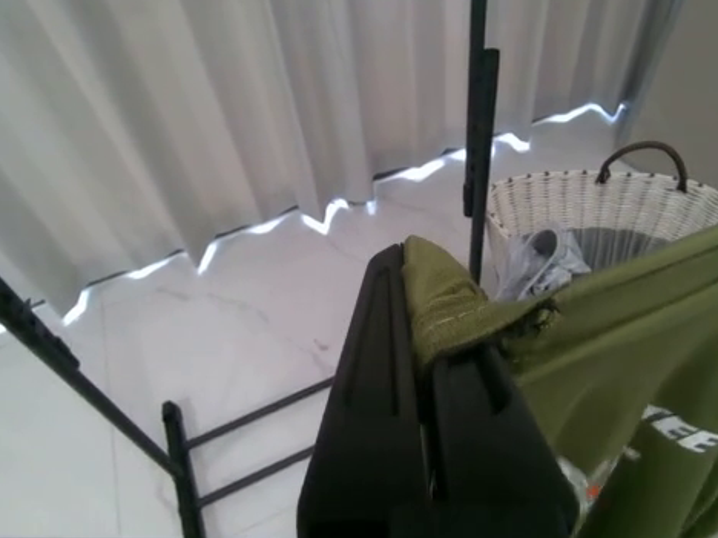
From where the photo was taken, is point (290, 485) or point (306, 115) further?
point (306, 115)

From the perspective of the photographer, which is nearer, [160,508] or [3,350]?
[160,508]

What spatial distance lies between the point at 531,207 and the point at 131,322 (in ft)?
3.690

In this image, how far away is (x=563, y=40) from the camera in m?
1.603

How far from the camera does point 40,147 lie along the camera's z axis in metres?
1.219

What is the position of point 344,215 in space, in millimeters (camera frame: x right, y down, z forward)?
(-45, -177, 1647)

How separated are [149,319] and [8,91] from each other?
0.658 metres

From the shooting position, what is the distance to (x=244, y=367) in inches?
50.11

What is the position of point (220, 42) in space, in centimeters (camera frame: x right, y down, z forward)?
(-33.8, -55.6, 121.6)

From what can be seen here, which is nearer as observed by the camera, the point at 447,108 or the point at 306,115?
the point at 306,115

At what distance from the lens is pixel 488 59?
2.295ft

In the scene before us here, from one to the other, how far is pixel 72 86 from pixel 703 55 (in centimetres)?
163.5

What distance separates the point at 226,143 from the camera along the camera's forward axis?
139.7 cm

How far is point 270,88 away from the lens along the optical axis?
1322mm

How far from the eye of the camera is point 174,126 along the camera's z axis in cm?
132.3

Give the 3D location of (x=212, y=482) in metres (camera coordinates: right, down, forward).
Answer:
(-0.317, 0.465, 1.076)

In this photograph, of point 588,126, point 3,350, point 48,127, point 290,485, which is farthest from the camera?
point 588,126

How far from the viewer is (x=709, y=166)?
1.421 metres

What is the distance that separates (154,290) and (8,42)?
723mm

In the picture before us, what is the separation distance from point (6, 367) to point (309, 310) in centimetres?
85.4

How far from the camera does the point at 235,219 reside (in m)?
1.588

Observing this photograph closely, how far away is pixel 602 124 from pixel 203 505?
1774 mm

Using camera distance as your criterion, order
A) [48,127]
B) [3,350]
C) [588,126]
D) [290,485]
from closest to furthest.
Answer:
1. [290,485]
2. [48,127]
3. [3,350]
4. [588,126]
